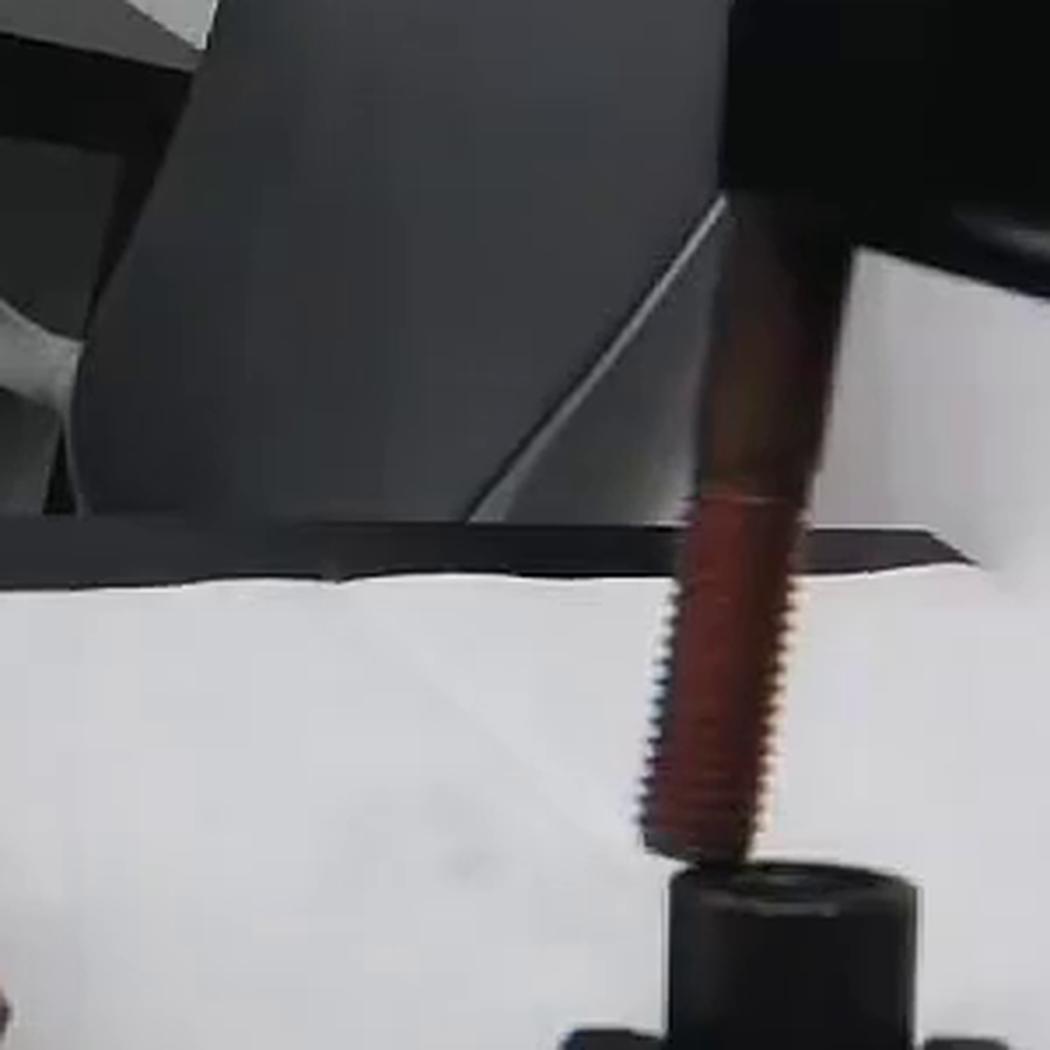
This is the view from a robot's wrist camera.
Give me the range from the camera to the black sleeve at (792,992).
10.7 cm.

How long is the bolt at (729,638) from one end to the other?
4.2 cm.

What's the as-the-crow-flies distance from the black sleeve at (792,992) to the bolt at (729,638)?
2.4 cm.

